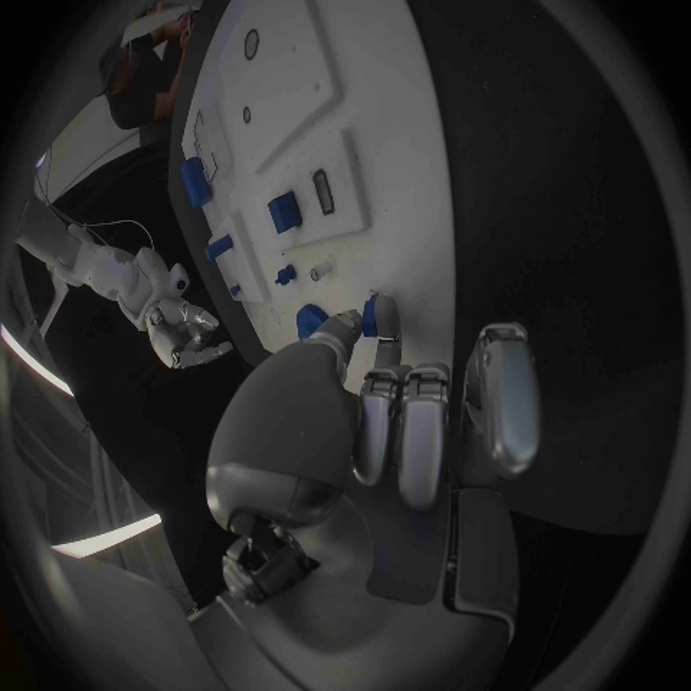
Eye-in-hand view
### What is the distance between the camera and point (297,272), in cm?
19.7 centimetres from the camera.

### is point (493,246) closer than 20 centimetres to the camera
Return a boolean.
True

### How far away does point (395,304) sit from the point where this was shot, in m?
0.129 metres, roughly.

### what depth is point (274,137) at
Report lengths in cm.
I'd estimate 10.8 centimetres.

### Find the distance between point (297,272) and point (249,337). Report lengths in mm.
Straight line: 340 millimetres.

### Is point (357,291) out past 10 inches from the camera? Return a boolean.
False

